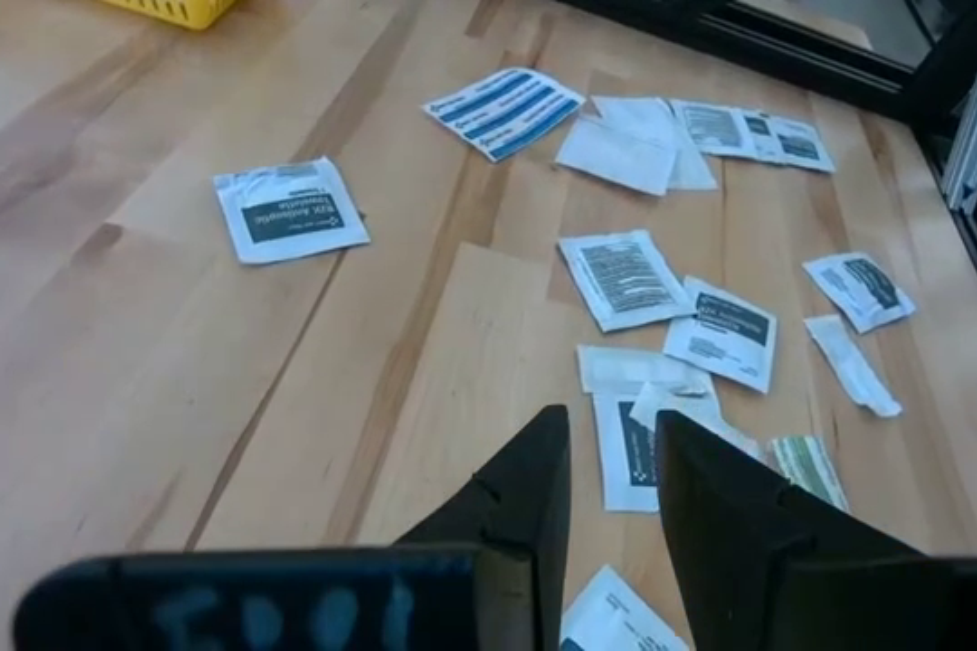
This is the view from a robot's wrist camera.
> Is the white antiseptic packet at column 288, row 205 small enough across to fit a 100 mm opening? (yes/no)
yes
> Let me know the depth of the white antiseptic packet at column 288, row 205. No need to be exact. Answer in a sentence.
In this image, the depth of the white antiseptic packet at column 288, row 205 is roughly 250 mm.
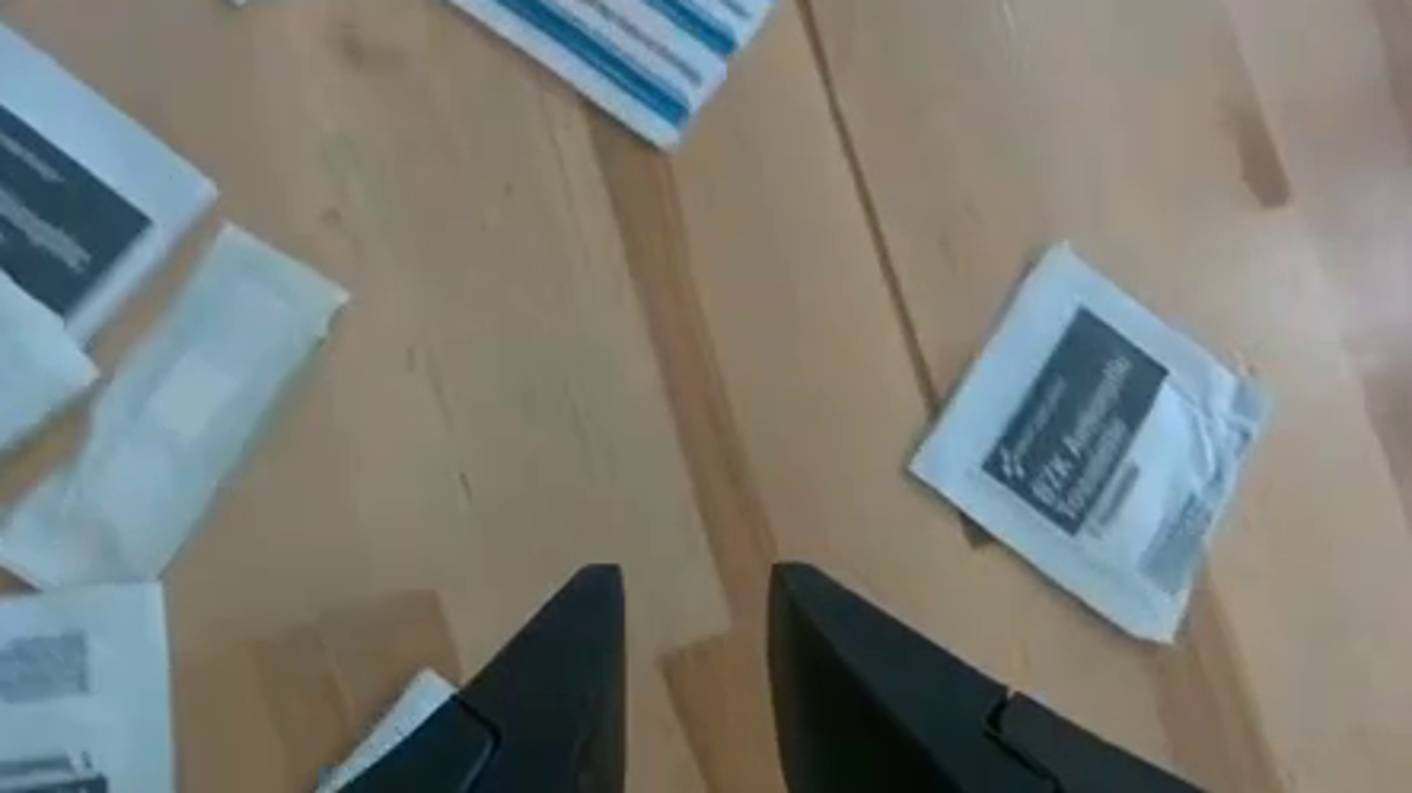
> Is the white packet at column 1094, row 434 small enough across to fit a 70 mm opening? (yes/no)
yes
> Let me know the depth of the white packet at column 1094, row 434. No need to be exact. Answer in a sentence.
In this image, the depth of the white packet at column 1094, row 434 is roughly 181 mm.
